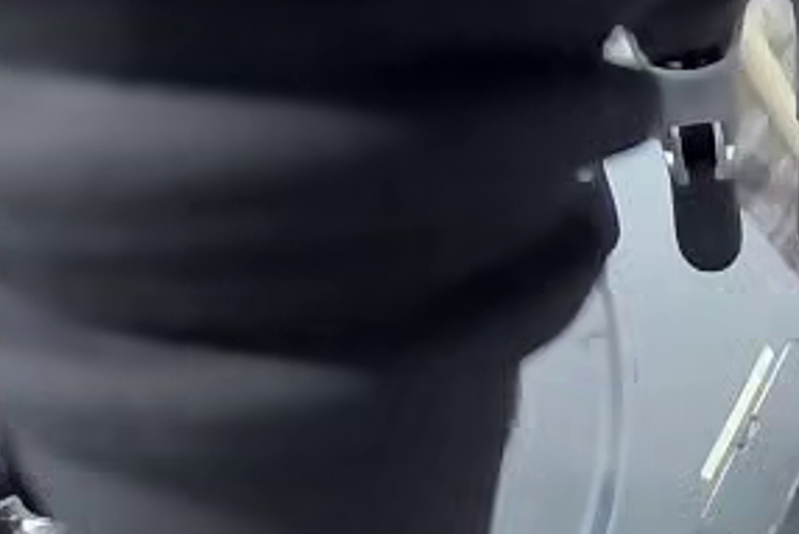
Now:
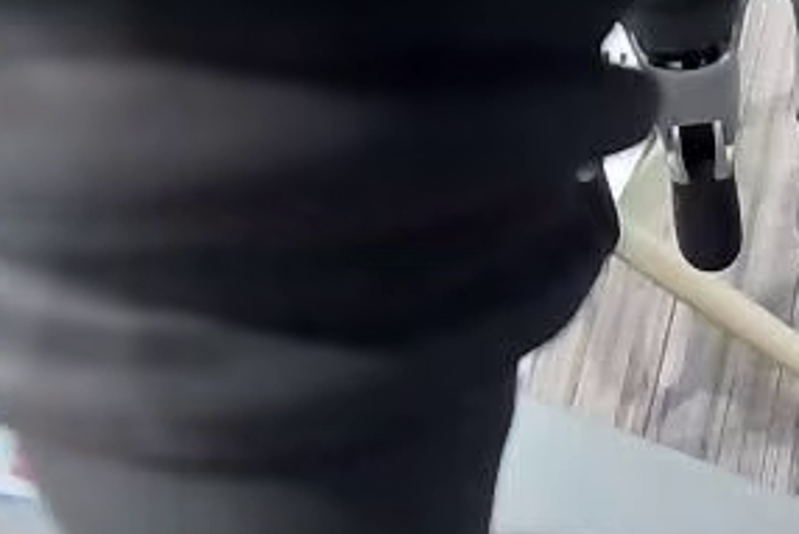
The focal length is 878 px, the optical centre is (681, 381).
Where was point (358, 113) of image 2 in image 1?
on the gripper
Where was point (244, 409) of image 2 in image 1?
on the gripper
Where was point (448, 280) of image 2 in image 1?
on the gripper
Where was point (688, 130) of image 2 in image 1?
on the gripper
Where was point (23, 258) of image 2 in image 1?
on the gripper
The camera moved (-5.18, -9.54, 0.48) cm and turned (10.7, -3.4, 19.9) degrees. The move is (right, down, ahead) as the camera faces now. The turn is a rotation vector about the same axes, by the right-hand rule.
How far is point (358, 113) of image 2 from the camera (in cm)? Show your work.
Match in image 1: it moves with the camera, so can't triangulate
Depth by eye ~ 4.9 cm
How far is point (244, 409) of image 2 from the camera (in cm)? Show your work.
Match in image 1: it moves with the camera, so can't triangulate
Depth by eye ~ 5.5 cm
